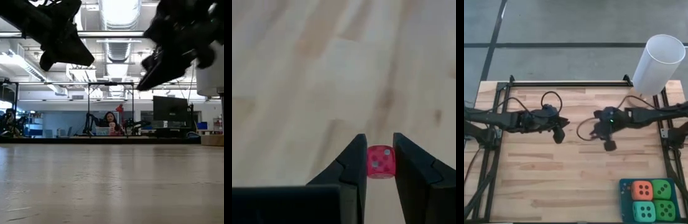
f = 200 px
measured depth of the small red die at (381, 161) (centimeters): 9.2
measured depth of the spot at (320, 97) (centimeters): 25.6
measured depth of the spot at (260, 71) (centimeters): 27.1
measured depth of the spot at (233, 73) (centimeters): 26.9
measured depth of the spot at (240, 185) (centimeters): 20.9
